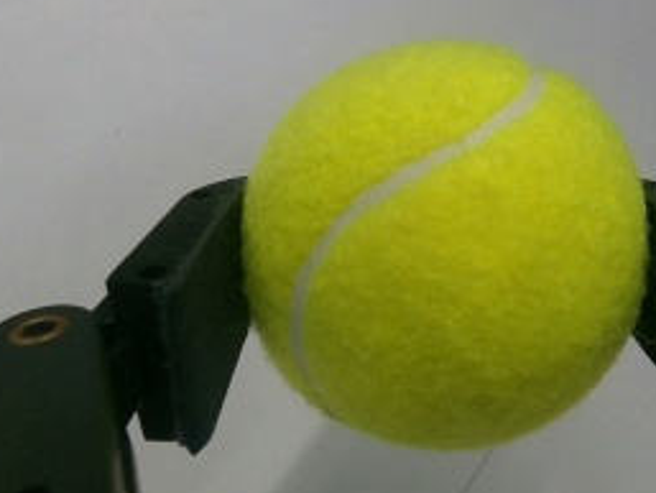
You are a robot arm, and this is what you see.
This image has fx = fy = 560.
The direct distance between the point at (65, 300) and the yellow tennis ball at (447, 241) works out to 16.1 cm.
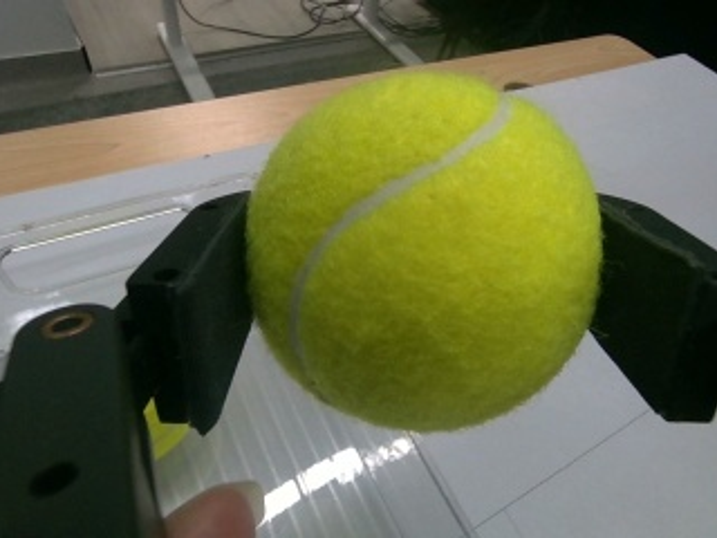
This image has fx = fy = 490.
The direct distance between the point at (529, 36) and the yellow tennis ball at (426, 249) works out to 169.6 cm.
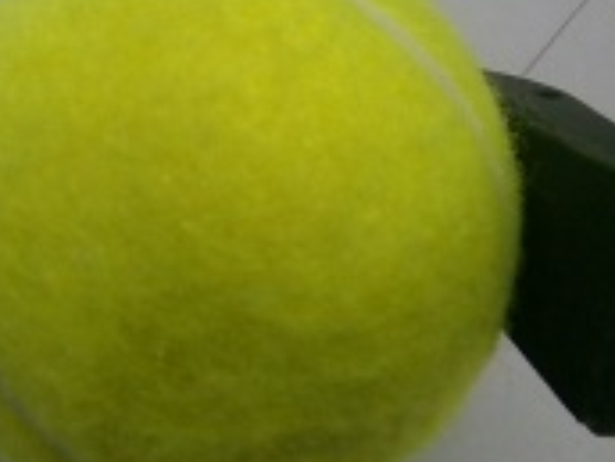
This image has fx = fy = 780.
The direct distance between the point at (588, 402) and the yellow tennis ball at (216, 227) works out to 4.6 cm.
